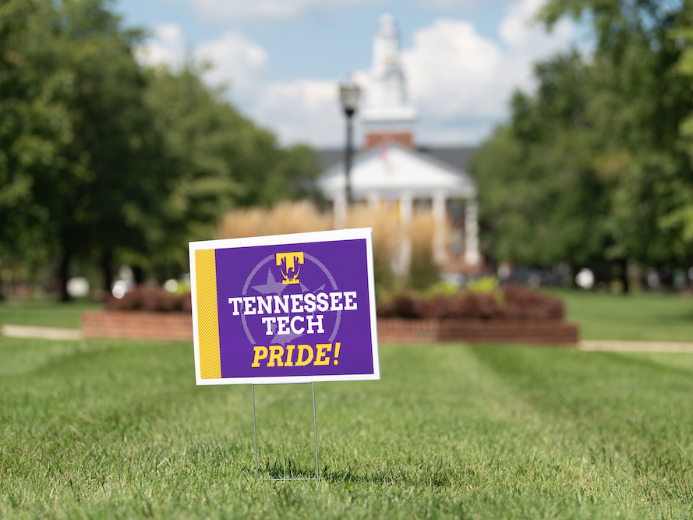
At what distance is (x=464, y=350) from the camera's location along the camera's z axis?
14.2m

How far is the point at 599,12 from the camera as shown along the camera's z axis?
76.1 feet

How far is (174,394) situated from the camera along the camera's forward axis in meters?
8.62

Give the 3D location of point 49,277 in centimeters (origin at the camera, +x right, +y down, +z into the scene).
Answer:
(-2049, 124, 6063)

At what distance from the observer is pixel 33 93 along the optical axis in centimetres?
3197

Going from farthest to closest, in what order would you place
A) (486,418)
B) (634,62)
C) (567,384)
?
(634,62) > (567,384) > (486,418)

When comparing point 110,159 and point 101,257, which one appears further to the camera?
point 101,257

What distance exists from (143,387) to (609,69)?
22521 millimetres

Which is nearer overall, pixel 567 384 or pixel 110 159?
pixel 567 384

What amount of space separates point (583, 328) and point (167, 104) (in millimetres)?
30456

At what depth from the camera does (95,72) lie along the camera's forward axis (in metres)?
38.4

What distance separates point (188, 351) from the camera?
42.6ft

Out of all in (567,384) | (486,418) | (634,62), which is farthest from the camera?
(634,62)

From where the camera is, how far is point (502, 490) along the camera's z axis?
451 centimetres

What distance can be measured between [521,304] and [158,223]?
26.9 metres

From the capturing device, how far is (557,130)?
45103 mm

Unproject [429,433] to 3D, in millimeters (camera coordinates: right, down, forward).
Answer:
(610, 1283, 6445)

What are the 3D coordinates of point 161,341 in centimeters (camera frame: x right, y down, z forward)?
(-316, 140, 1501)

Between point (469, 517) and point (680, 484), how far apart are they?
1750mm

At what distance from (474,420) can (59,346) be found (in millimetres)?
7823

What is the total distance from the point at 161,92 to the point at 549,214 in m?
25.7

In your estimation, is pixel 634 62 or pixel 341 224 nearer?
pixel 341 224

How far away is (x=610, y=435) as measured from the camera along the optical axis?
660 centimetres
